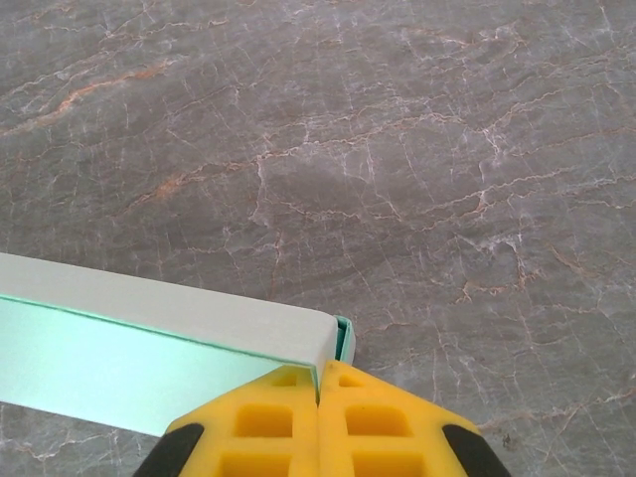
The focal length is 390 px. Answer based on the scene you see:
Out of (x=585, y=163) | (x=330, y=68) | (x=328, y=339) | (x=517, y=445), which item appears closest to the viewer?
(x=328, y=339)

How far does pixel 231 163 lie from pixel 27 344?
0.169 meters

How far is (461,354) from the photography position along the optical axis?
0.202 m

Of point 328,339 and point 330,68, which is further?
point 330,68

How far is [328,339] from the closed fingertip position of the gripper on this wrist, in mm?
10

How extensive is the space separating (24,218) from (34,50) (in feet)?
0.482

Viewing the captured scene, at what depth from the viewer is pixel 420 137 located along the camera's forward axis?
0.248m

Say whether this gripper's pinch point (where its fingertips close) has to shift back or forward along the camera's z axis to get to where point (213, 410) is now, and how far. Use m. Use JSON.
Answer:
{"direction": "back", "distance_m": 0.025}

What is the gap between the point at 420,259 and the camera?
22.1cm

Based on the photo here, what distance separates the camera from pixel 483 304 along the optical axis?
0.689ft

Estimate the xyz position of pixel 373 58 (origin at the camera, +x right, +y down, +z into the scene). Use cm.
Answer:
(3.6, -12.5, 27.3)

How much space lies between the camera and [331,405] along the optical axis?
70 millimetres

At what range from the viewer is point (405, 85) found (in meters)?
0.263

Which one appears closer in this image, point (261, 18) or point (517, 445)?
point (517, 445)

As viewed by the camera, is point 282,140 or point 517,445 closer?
point 517,445

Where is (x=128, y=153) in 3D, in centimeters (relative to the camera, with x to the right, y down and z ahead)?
(-13.2, -5.6, 26.3)

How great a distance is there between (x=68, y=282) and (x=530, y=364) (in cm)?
20.6

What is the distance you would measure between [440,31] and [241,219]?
7.67 inches

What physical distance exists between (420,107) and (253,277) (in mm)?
154

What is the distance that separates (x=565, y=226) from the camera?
22.1 centimetres

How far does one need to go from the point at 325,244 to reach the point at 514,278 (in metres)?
0.107

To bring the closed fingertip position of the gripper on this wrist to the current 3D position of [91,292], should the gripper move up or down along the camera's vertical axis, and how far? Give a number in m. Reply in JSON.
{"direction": "up", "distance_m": 0.020}

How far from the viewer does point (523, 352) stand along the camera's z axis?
200 mm

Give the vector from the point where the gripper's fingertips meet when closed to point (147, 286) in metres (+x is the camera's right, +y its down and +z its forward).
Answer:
(-0.050, -0.021, 0.016)

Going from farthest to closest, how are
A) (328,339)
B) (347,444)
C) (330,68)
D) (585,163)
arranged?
1. (330,68)
2. (585,163)
3. (328,339)
4. (347,444)

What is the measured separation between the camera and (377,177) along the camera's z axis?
0.241 m

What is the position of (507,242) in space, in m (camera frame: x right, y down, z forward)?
(0.106, 0.004, 0.220)
